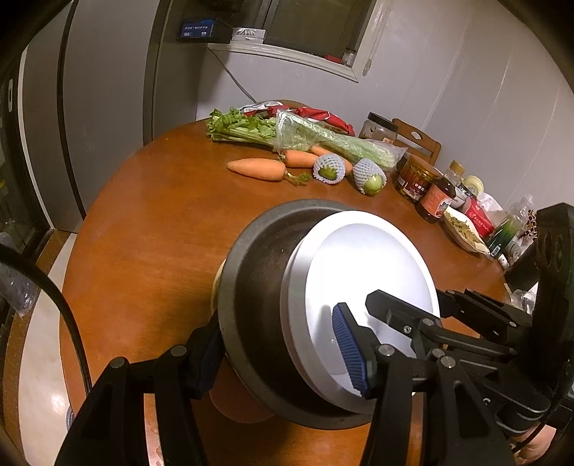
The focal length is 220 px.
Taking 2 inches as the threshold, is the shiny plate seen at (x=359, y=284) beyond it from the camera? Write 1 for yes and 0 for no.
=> 1
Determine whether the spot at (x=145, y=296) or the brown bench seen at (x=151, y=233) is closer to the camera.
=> spot at (x=145, y=296)
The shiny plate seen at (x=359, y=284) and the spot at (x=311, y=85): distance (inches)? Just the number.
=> 53.4
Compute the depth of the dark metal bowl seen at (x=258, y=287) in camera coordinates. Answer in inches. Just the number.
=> 4.5
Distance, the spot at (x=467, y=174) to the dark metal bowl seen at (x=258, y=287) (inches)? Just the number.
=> 55.3
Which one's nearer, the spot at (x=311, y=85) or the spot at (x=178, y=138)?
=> spot at (x=178, y=138)
